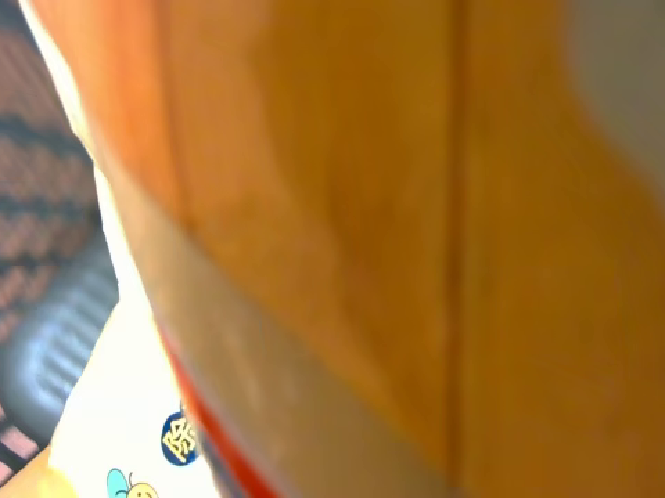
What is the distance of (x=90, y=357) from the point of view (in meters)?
0.310

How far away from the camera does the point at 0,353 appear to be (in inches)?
11.41

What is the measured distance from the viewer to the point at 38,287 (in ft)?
0.933

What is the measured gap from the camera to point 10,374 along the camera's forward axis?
297mm

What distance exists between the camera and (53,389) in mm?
309

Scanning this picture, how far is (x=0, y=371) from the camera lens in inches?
11.48

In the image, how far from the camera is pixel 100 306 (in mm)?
308
